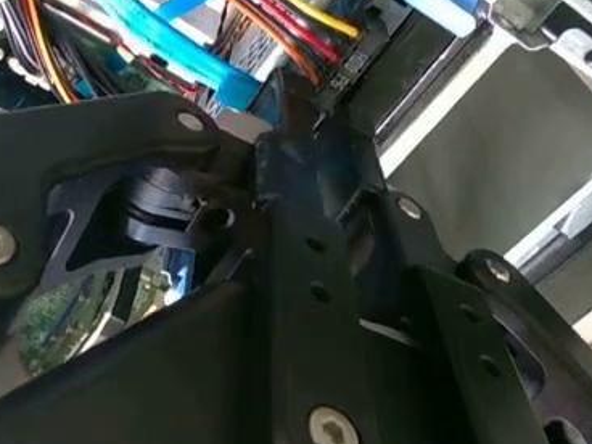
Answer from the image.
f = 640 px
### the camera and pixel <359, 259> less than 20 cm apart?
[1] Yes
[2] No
1

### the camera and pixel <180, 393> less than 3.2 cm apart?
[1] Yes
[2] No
2

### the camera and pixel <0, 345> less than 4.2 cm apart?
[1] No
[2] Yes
1

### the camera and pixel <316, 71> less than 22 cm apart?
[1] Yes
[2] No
1

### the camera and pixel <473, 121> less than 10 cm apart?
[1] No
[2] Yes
1

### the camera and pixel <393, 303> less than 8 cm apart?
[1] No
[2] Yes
1

